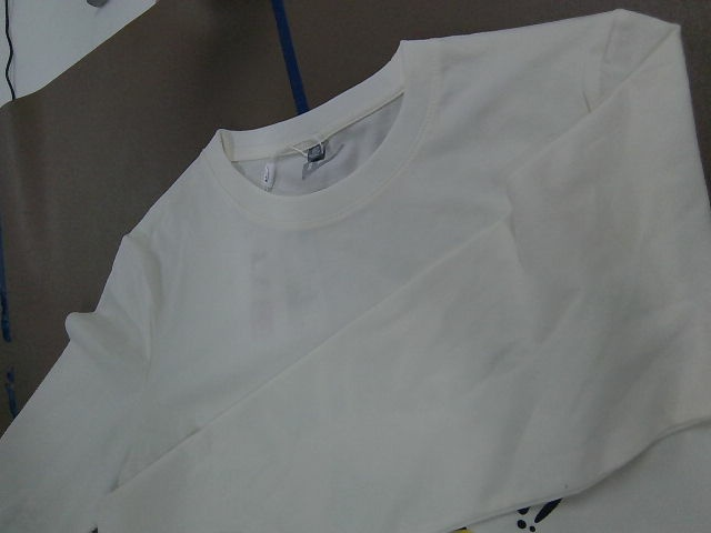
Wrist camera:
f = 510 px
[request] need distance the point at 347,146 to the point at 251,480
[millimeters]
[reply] Approximately 253 mm.
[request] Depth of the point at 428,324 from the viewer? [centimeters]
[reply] Roughly 32.8 cm from the viewpoint.
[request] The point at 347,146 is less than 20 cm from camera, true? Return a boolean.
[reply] false
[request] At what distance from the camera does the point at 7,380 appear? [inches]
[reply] It's about 20.6 in away.
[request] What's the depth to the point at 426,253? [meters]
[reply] The point at 426,253 sits about 0.335 m away.
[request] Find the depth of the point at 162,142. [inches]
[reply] Maybe 18.1 in.
